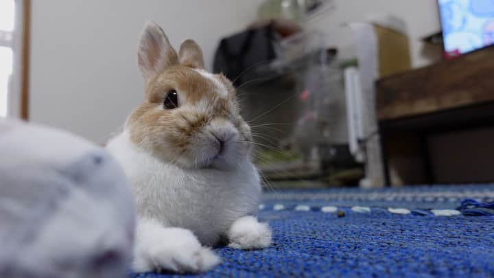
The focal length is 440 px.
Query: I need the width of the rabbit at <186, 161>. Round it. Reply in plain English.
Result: I'd estimate 11 centimetres.
